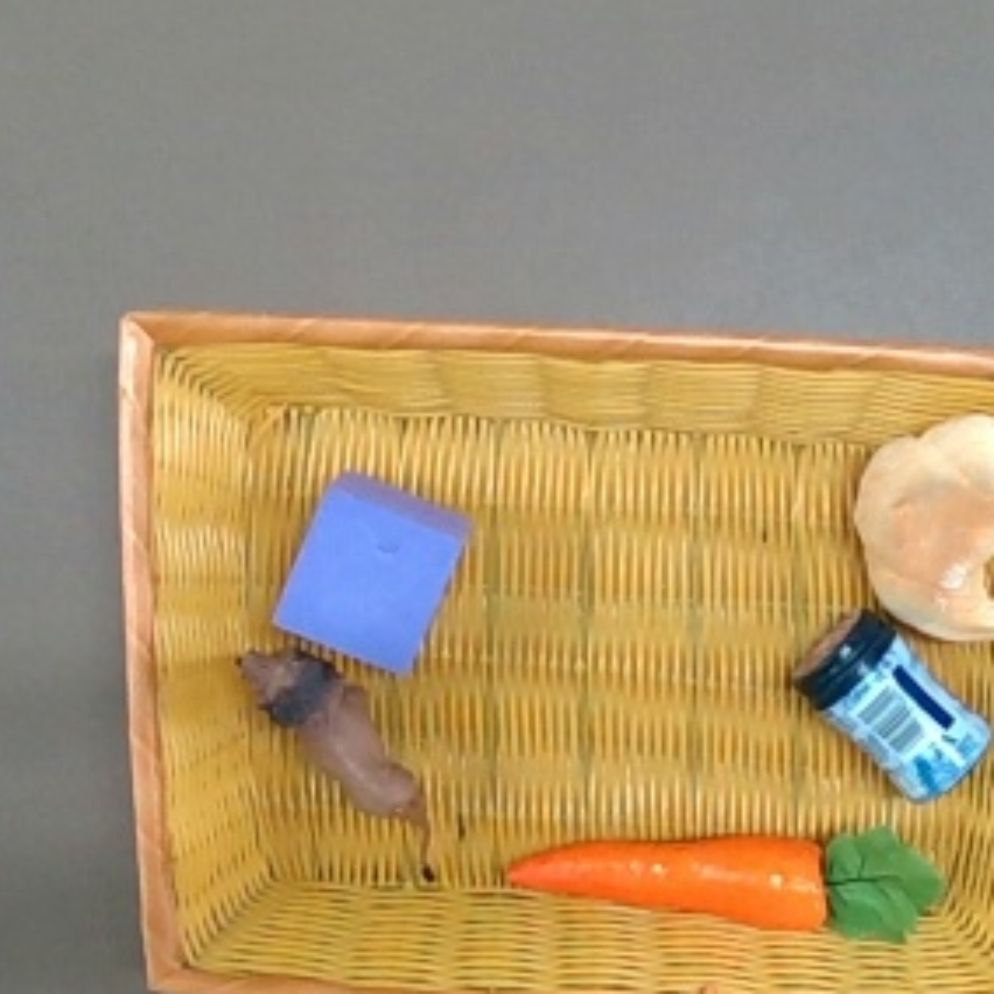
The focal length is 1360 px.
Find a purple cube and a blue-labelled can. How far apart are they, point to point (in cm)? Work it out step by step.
Purple cube: pixel (379, 554), depth ≈ 54.2 cm
Blue-labelled can: pixel (869, 684), depth ≈ 56.6 cm
Offset across the image ≈ 20.7 cm
Depth offset = 56.6 - 54.2 = 2.4 cm
Straight-line distance = √(offset across the image² + depth offset²) = √(20.7² + 2.4²) = 20.8 cm
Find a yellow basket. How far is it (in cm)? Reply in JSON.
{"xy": [659, 484], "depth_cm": 59.8}
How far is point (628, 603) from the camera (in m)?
0.604
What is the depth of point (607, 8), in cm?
57.8
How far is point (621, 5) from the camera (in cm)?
57.7
